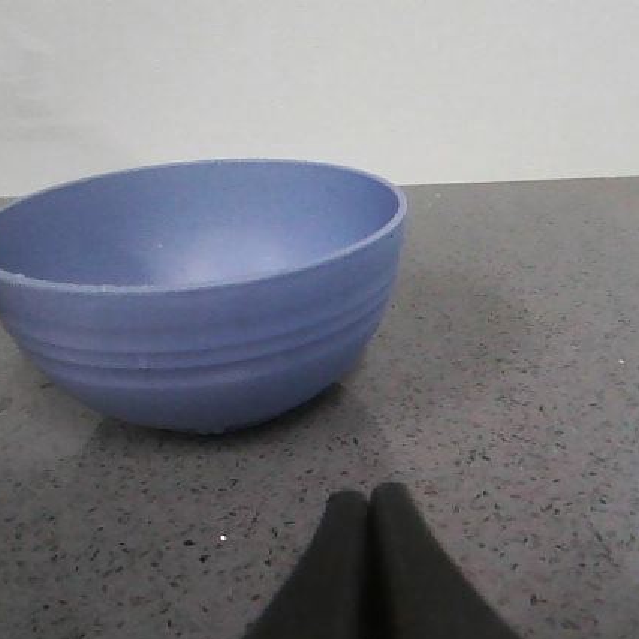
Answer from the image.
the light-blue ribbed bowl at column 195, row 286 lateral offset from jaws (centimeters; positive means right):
-4.7
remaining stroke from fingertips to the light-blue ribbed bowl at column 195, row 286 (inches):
3.6
